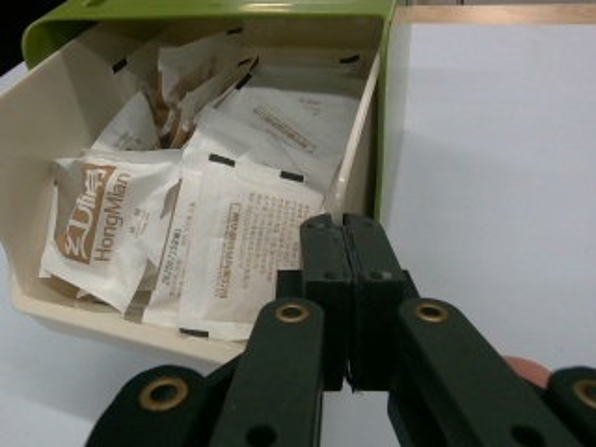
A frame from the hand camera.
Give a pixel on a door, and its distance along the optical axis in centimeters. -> The camera can't see the door from here.
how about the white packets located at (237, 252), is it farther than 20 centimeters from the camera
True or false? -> false
